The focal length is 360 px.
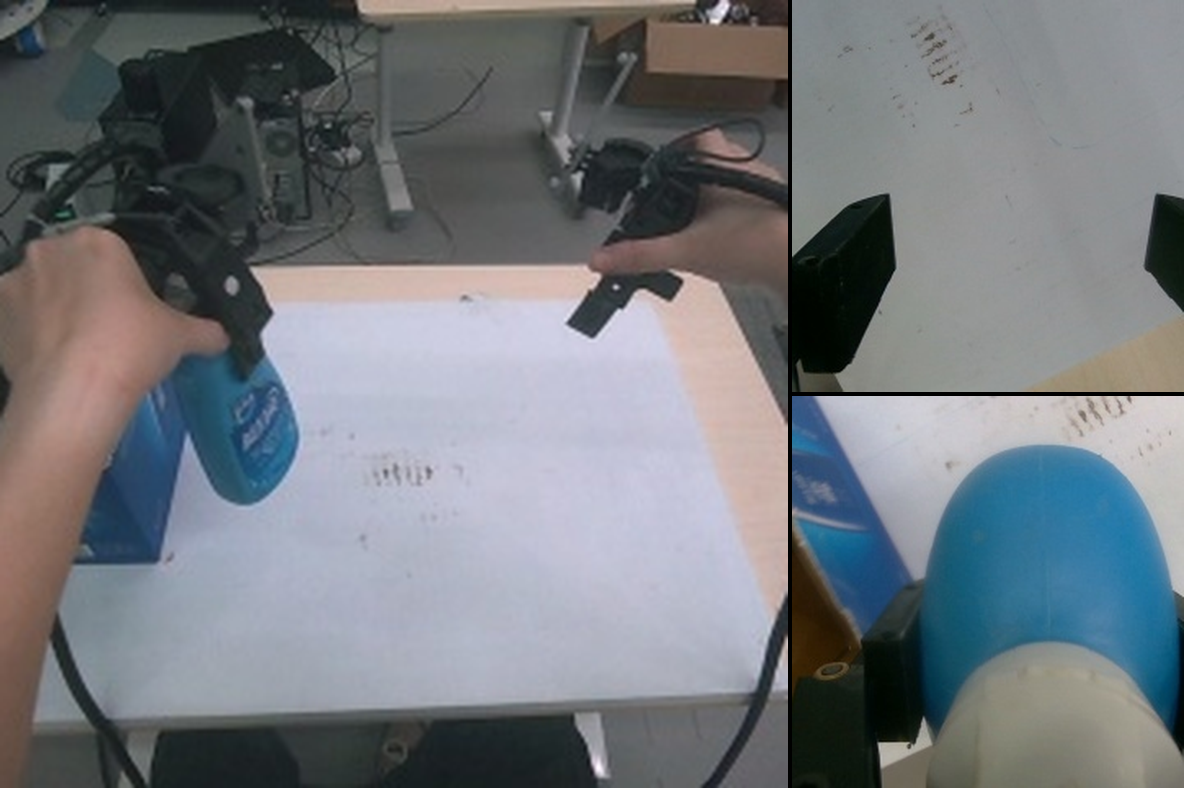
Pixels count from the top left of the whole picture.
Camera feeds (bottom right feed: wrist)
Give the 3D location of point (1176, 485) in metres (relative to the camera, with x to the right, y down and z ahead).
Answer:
(0.188, -0.106, 0.345)

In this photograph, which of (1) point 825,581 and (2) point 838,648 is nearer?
(1) point 825,581

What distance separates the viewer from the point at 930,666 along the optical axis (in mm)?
80

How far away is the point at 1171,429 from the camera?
33.4 centimetres

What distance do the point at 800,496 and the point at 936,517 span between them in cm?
14.9

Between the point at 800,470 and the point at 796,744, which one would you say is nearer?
the point at 796,744

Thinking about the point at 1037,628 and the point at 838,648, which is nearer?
the point at 1037,628

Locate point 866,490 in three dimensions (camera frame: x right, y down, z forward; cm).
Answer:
(-11.8, -10.0, 34.9)

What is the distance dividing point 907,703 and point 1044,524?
0.163 ft

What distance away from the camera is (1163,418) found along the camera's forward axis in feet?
1.09

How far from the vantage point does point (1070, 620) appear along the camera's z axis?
0.229 ft

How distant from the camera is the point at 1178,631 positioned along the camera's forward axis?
0.266ft

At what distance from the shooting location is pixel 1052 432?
1.103 ft

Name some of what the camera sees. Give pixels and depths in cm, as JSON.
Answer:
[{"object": "blue bottle", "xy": [1049, 575], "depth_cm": 7.3}]

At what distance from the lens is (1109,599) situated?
7.2 cm

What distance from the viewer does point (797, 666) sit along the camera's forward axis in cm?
29.2

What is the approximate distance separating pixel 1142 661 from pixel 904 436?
13.06 inches

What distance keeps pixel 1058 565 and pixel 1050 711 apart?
0.106 feet
